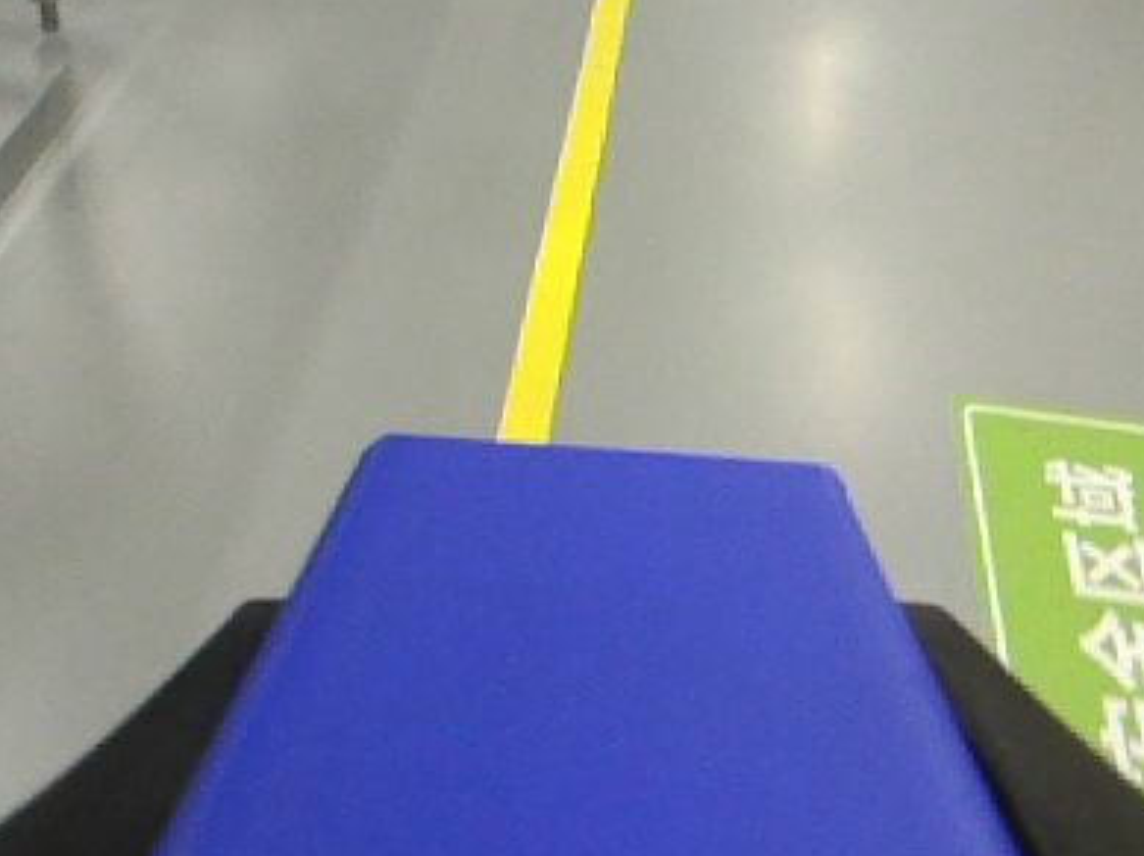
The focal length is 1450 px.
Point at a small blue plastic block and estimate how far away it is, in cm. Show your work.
Location: (589, 798)
Endpoints: (201, 769), (974, 769)
Span in the image = 974 - 201 = 773 px
Physical span ≈ 4.7 cm
Depth = focal length * physical span / span in the image = 1450 * 4.7 / 773 = 8.8 cm
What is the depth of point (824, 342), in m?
1.79
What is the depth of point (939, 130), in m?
2.23
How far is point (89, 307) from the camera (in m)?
1.70
